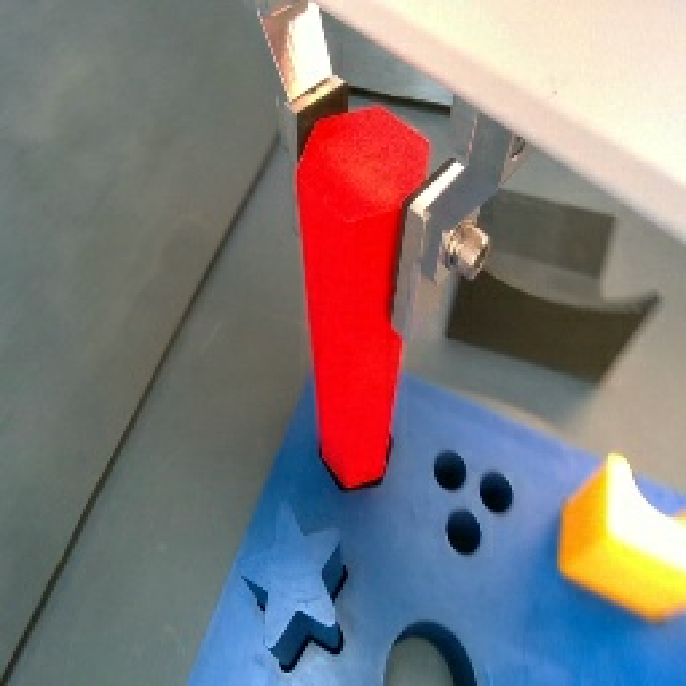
Which has more distance from the camera: the surface at (395, 65) or the surface at (154, 22)?
The surface at (395, 65)
For the surface at (76, 580) and the surface at (263, 320), which is farther from the camera?
The surface at (263, 320)
Is the surface at (52, 180) located more distant from the camera compared to the surface at (180, 221)? Answer yes or no.
No
Measure the surface at (180, 221) to the surface at (395, 65), straight line.
0.27 meters
